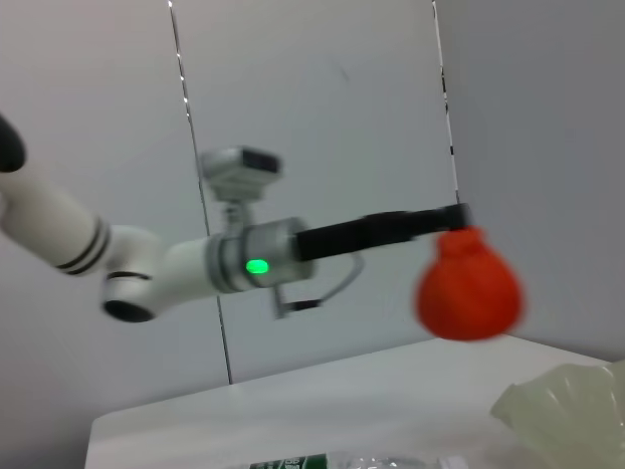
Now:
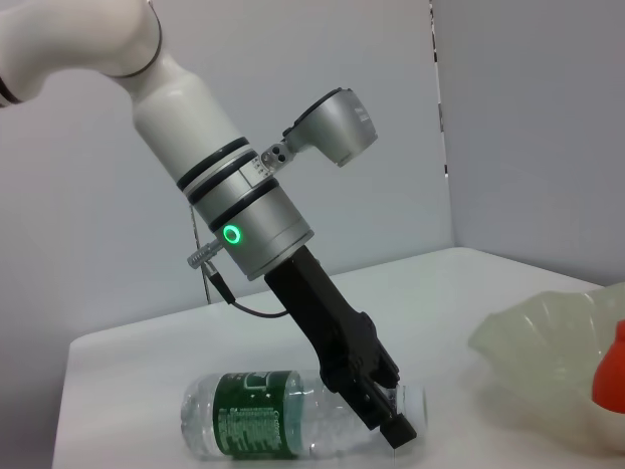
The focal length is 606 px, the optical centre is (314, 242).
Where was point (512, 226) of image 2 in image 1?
[531, 306]
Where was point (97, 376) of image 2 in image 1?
[120, 452]
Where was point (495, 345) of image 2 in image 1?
[518, 416]
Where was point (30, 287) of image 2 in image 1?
[57, 365]
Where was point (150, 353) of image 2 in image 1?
[171, 430]
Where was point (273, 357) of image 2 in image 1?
[295, 433]
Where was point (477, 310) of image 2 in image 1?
[499, 388]
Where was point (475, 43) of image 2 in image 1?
[486, 133]
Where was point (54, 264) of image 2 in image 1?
[82, 342]
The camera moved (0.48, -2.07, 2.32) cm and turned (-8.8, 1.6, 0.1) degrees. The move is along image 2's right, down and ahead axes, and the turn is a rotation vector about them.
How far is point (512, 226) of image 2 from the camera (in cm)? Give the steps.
Same point in image 1: (531, 306)
Lens distortion: small
Without the rotation = (531, 306) rotated by (8.8, -1.6, -0.1) degrees = (511, 212)
Parallax in y = 212 - 226 = -14 px
Pixels from centre = 212 - 242 = -30 px
Depth = (focal length * move down - pixels from centre * move ahead) / parallax = (606 * (-2.07) - (-30) * 2.32) / (-14) = (-1254.42 - (-69.6)) / (-14) = -1184.82 / (-14) = 84.6 cm
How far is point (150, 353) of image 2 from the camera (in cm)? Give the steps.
Same point in image 1: (171, 430)
Lens distortion: small
Without the rotation = (171, 430) rotated by (8.8, -1.6, -0.1) degrees = (159, 333)
Parallax in y = 333 - 353 = -20 px
Pixels from centre = 333 - 242 = 91 px
Depth = (focal length * move down - pixels from centre * move ahead) / parallax = (606 * (-2.07) - 91 * 2.32) / (-20) = (-1254.42 - 211.12) / (-20) = -1465.54 / (-20) = 73.3 cm
